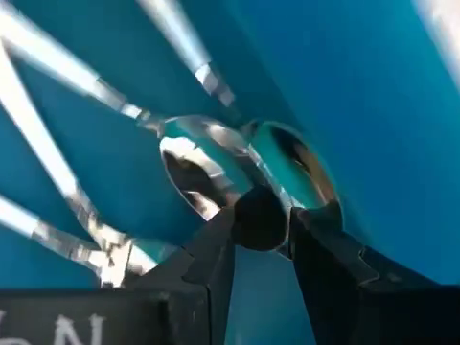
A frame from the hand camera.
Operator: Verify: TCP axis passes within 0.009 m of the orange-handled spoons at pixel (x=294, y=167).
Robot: No.
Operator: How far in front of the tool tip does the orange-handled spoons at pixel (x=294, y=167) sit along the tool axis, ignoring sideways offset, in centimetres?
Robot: 0.7 cm from the fingertips.
